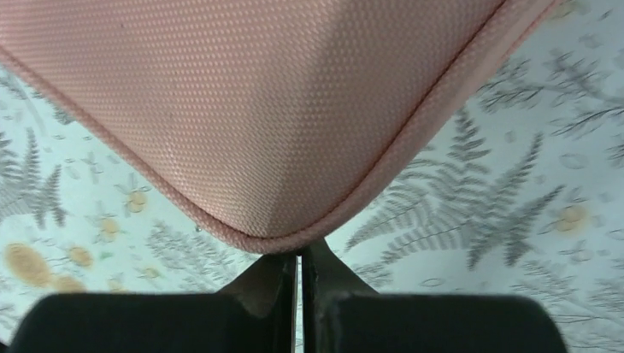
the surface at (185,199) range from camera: 101 mm
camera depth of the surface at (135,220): 236 mm
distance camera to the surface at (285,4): 78 mm
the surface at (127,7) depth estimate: 88 mm
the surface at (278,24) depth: 80 mm
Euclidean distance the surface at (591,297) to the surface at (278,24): 210 mm
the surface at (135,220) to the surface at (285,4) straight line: 203 mm
